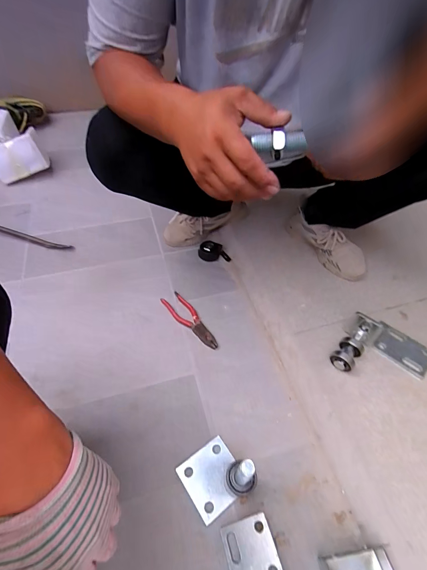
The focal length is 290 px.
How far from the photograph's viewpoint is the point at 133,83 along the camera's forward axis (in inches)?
19.33

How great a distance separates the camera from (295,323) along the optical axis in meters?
0.718

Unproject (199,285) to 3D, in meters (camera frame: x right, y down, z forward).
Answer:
(-0.039, 0.002, 0.816)

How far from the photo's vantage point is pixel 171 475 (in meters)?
0.529

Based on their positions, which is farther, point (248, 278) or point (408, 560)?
point (248, 278)

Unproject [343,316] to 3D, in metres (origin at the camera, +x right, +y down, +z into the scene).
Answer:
(0.320, 0.078, 0.723)

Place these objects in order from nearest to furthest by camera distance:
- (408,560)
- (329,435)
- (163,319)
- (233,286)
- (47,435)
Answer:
(47,435)
(408,560)
(329,435)
(163,319)
(233,286)

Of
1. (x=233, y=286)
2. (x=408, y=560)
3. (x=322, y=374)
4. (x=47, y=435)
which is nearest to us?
(x=47, y=435)

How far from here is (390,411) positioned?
1.921 feet

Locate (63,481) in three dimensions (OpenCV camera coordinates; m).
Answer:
(-0.115, 0.151, 0.226)

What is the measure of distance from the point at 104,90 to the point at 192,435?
695 mm

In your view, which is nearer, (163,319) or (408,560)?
(408,560)

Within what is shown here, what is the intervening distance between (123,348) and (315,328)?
1.504 ft

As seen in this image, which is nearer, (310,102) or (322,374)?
(310,102)

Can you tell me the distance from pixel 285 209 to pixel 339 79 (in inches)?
17.33

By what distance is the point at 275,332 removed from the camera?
72.1cm

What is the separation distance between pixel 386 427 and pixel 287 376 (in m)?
0.203

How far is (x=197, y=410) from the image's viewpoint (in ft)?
2.004

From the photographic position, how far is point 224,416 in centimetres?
60.4

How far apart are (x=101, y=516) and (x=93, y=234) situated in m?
0.819

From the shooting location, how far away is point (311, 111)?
50.8 centimetres

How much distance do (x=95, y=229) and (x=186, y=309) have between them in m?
0.444

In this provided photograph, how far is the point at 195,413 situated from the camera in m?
0.608
